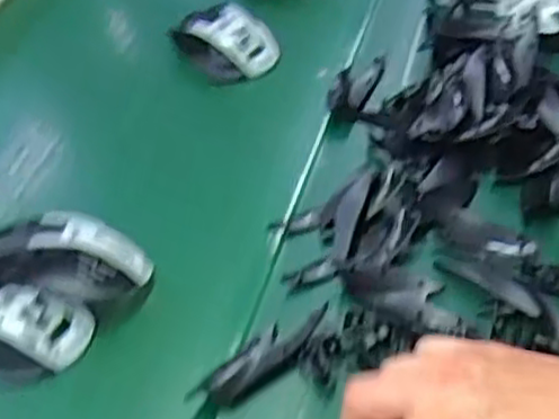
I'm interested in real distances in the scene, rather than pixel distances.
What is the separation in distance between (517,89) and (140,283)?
1.068ft

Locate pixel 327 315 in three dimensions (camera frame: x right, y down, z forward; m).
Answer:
(0.030, 0.067, 0.505)

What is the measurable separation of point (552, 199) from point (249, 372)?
251 mm

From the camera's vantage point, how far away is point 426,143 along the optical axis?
0.596 metres

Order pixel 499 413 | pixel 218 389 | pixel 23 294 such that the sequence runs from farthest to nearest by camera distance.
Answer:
1. pixel 23 294
2. pixel 218 389
3. pixel 499 413

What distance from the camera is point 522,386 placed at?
364 mm

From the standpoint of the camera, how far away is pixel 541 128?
0.609 m

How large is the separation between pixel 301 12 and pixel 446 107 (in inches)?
11.15

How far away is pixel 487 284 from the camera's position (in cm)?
50.7

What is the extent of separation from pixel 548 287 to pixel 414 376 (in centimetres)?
17.1

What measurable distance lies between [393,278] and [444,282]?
1.32 inches

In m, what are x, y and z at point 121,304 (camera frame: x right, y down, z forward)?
(-0.105, 0.064, 0.545)

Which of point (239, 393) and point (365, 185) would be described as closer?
point (239, 393)

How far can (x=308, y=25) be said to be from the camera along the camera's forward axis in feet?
2.835

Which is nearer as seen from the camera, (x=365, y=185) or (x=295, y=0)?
(x=365, y=185)

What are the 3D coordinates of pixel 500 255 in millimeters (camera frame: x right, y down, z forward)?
(151, 31, 540)

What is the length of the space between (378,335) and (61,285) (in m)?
0.207

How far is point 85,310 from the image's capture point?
0.538 meters

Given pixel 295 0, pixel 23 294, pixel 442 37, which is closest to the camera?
pixel 23 294

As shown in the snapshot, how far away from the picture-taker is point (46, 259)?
0.521 metres

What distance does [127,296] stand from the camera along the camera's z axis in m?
0.546

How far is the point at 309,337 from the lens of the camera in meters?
0.494

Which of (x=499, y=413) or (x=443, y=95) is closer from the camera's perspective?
(x=499, y=413)
